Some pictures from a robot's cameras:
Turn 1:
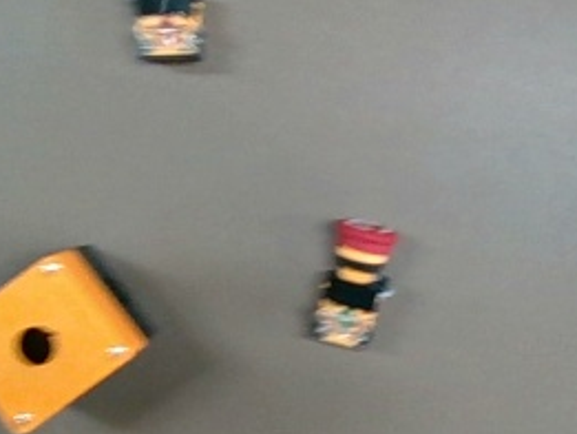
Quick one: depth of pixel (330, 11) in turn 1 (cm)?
Roughly 53.0 cm
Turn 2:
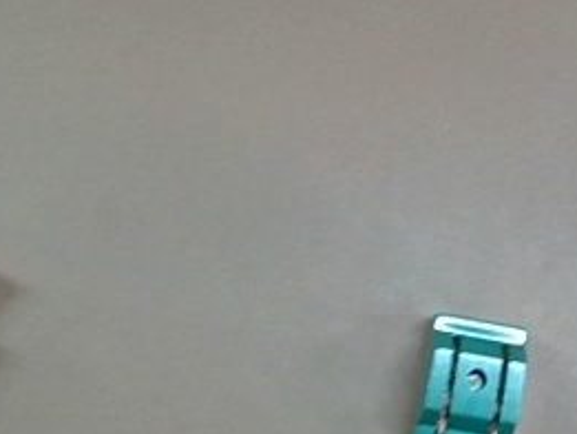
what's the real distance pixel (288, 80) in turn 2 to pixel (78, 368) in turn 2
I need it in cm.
Roughly 17.2 cm
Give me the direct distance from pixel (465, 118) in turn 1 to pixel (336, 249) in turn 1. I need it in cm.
Roughly 11.5 cm
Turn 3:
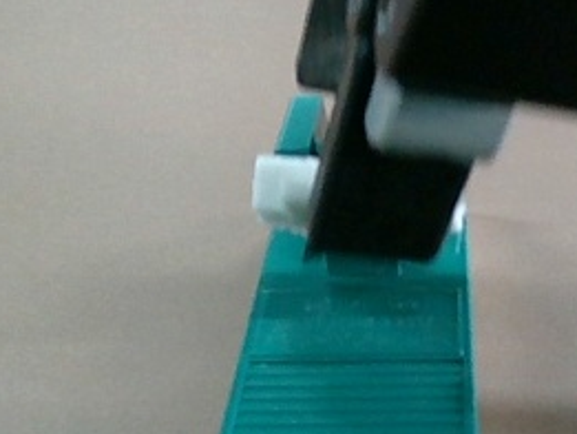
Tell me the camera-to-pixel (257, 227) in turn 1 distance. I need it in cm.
Roughly 54.5 cm
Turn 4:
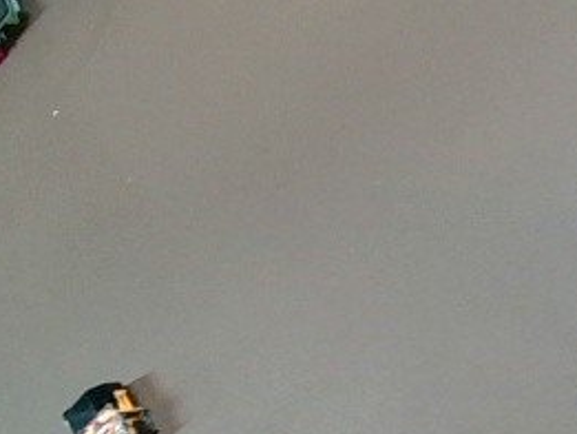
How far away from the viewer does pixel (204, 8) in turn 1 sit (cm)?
Roughly 53.7 cm
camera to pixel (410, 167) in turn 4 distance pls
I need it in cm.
Roughly 47.1 cm
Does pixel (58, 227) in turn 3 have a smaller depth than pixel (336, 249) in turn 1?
Yes
